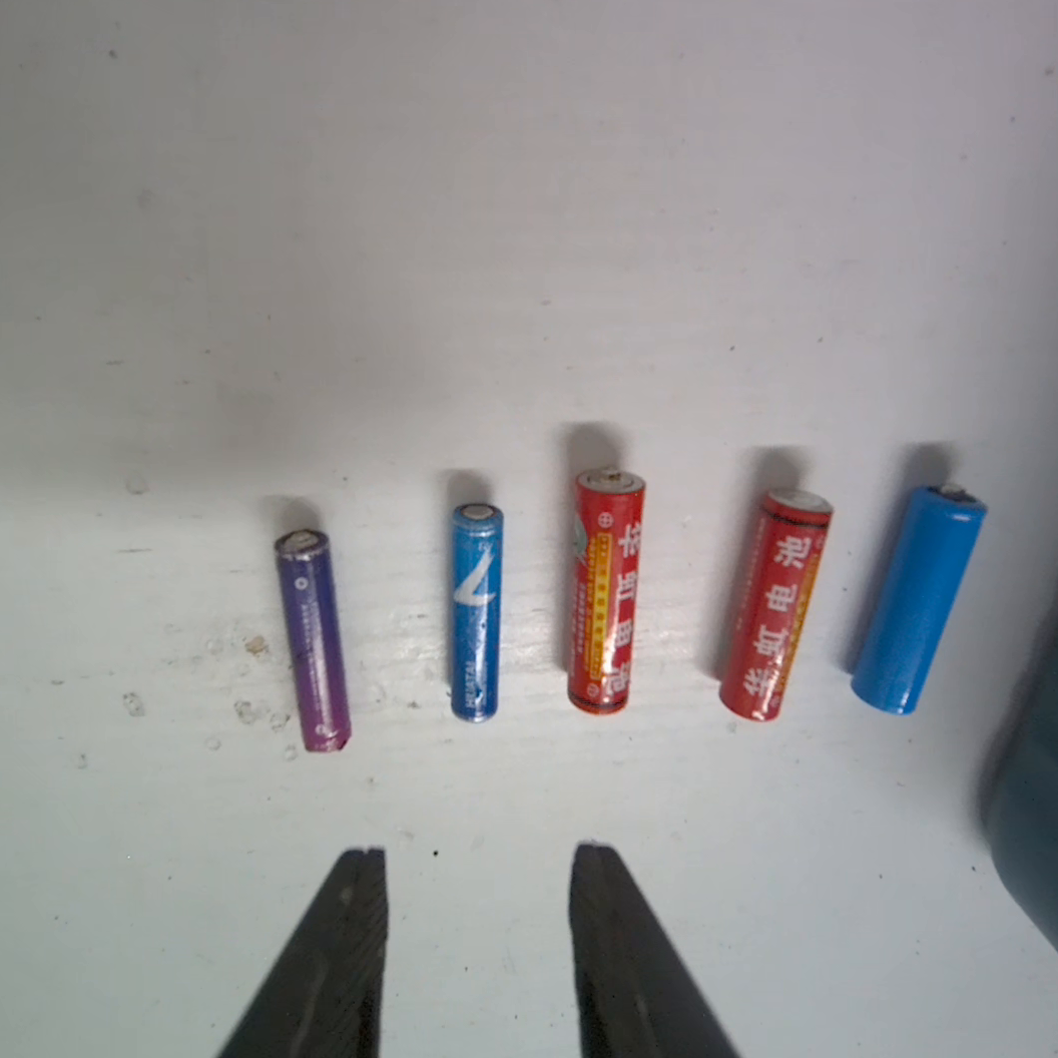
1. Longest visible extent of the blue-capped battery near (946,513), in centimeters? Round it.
Around 5 centimeters long.
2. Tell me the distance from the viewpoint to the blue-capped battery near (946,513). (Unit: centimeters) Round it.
It's about 14 centimeters away.
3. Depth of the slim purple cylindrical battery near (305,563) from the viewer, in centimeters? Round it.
About 12 centimeters from the camera.
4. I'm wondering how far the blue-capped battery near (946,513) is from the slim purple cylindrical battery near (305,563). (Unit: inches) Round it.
5 inches
